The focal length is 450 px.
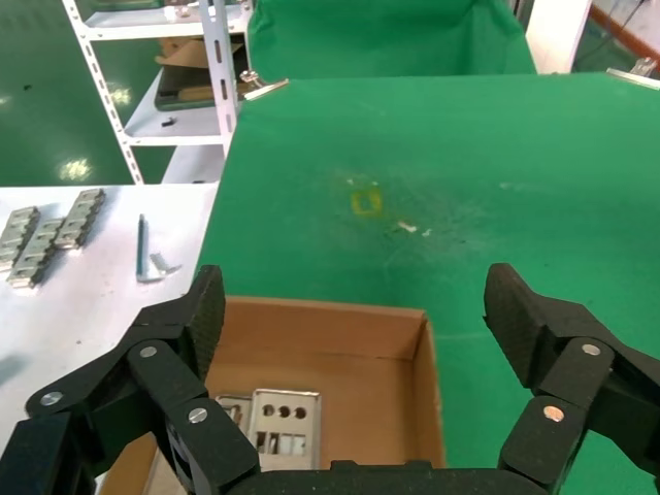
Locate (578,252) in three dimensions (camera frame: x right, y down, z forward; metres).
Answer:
(0.232, 0.005, 0.422)

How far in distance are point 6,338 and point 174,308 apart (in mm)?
501

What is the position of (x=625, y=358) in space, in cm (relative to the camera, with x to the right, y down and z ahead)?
(6.9, 2.6, 10.5)

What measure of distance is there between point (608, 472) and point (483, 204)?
26.4 cm

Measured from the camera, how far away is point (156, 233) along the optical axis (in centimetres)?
61.2

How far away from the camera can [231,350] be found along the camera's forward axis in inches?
13.60

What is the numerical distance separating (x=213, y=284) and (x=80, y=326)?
1.469ft

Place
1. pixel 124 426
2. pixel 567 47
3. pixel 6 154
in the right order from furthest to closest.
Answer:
pixel 6 154
pixel 567 47
pixel 124 426

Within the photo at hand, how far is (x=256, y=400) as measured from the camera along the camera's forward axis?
0.306 metres

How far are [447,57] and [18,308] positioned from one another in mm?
1111

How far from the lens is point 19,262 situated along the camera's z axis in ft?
1.835

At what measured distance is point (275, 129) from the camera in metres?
0.578

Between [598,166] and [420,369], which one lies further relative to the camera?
[598,166]

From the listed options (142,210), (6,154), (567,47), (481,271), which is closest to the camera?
(481,271)

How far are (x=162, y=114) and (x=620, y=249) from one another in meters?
1.443

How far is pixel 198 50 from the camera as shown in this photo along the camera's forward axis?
5.595 feet

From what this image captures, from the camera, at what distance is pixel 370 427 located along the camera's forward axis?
306 mm

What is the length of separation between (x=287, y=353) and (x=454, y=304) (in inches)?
5.77

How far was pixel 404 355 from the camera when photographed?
0.335 metres

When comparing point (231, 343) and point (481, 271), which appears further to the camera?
point (481, 271)

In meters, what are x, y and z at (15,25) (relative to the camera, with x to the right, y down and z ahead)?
(-2.166, -1.533, 3.048)

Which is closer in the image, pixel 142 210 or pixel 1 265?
pixel 1 265

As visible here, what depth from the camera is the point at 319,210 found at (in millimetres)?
466
